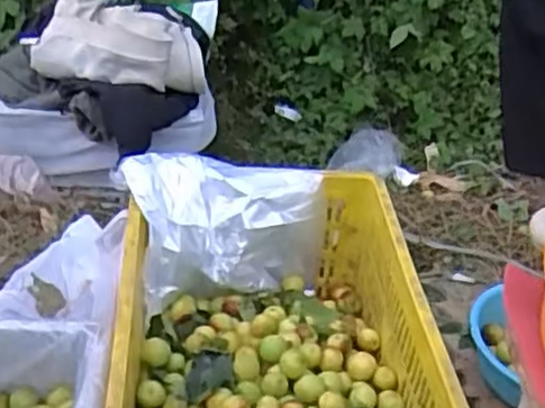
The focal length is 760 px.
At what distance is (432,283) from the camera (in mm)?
1423

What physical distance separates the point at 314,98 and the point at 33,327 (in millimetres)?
1292

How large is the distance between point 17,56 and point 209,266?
0.738 m

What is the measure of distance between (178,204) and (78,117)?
0.483 meters

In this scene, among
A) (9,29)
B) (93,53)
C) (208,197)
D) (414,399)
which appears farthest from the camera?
(9,29)

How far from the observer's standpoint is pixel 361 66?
212.3 cm

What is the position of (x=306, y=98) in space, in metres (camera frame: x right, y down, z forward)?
(0.091, -0.283, 2.036)

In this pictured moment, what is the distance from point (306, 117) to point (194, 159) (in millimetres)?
931

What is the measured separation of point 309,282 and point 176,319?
0.279 meters

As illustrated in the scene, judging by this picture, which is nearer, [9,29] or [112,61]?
[112,61]

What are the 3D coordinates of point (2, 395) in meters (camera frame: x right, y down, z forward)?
(-0.321, 0.227, 0.924)

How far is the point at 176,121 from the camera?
150.3 cm

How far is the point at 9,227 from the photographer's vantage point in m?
1.438

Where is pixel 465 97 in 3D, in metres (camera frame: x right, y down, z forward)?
(0.526, -0.290, 2.055)

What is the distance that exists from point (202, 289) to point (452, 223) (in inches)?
26.06

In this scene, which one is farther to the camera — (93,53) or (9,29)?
(9,29)

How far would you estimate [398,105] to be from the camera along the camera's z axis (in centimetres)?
214.2

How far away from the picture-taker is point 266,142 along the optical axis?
197.9 cm

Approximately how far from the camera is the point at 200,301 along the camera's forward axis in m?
1.129

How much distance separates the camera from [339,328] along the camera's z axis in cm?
105.0

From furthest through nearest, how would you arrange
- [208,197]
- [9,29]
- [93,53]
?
1. [9,29]
2. [93,53]
3. [208,197]

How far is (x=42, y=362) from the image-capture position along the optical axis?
0.922 meters

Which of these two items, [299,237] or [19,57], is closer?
[299,237]
